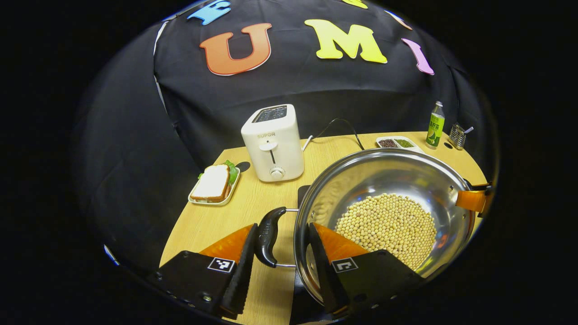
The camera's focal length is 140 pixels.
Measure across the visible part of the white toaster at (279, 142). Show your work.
Physical span ≈ 10.8 cm
Endpoints: (247, 149), (299, 139)
Span in the image = √((299 - 247)² + (149 - 139)²) = 53 px
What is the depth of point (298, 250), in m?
0.102
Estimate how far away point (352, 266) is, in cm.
5.6
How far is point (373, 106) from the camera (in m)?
0.484
